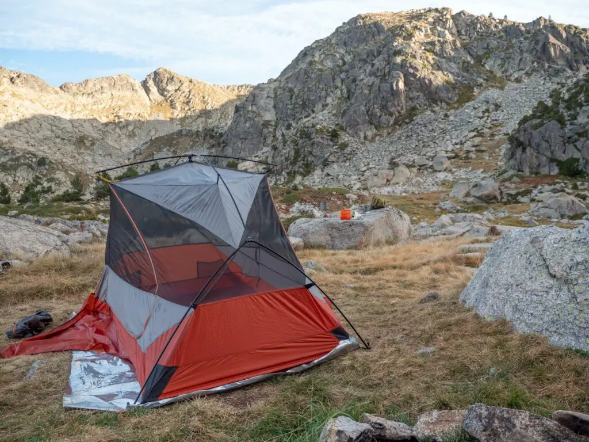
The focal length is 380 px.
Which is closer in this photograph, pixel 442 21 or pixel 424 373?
pixel 424 373

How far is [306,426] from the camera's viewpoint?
11.7 feet

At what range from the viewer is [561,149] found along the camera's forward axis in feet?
113

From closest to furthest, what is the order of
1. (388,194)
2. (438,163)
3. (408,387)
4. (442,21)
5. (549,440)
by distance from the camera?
(549,440) → (408,387) → (388,194) → (438,163) → (442,21)

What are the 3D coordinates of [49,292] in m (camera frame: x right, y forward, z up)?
(-5.79, 8.97, -1.70)

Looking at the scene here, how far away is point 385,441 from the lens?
120 inches

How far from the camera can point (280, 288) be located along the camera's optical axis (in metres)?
5.68

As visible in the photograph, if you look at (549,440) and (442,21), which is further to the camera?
(442,21)

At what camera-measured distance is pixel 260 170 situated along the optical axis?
61500 millimetres

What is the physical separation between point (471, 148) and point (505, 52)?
32.6m

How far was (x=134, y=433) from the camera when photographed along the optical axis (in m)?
3.75

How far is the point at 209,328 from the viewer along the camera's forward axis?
199 inches

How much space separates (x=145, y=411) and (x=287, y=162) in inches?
2438

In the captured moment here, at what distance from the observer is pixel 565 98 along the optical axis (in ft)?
129

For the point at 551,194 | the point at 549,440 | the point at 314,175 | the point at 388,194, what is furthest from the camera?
the point at 314,175

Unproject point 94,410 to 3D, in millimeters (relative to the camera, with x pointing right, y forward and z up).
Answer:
(-2294, 4336, -2169)

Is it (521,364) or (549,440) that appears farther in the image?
(521,364)

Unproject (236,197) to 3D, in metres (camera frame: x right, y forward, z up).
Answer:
(-0.97, 6.32, 0.39)

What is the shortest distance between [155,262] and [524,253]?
5.73 m

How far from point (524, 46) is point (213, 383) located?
265 feet

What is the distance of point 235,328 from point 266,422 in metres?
1.62

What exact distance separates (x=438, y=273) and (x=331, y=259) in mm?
3749

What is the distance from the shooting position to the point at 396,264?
11852 millimetres
